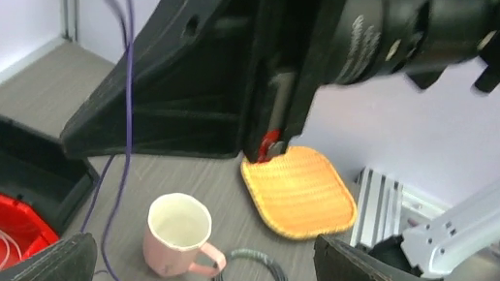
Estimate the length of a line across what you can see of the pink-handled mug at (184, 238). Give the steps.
Real size ≈ 10.7 cm
Endpoints: (184, 273), (186, 195)
Size in the image = √((186 − 184)² + (273 − 195)²) = 78 px
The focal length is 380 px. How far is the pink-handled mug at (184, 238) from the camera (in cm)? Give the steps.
Distance = focal length × real size / size in the image = 380 × 10.7 / 78 = 52.1 cm
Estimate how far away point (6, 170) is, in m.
0.591
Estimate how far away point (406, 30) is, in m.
0.158
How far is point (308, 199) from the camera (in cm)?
70.8
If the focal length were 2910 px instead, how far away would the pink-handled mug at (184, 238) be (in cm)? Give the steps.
Distance = focal length × real size / size in the image = 2910 × 10.7 / 78 = 399.2 cm
